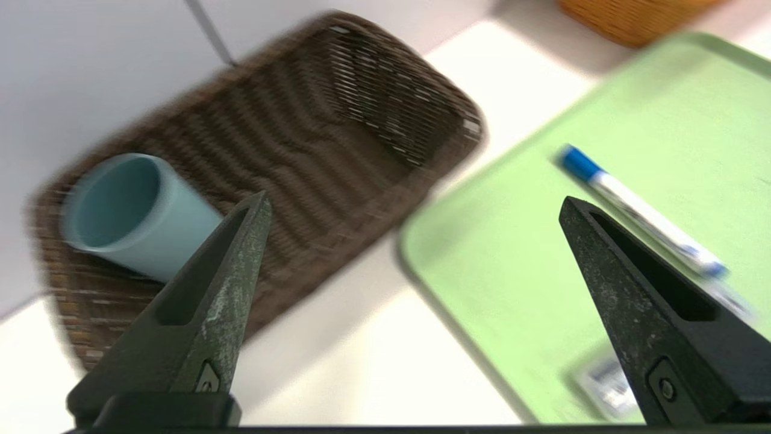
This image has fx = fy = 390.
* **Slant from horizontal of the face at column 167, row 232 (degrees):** 84 deg
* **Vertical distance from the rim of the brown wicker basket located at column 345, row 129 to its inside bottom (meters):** 0.10 m
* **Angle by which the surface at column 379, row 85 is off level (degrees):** 77 deg
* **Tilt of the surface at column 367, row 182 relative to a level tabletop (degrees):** 3 deg
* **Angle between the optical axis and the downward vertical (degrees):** 31 deg
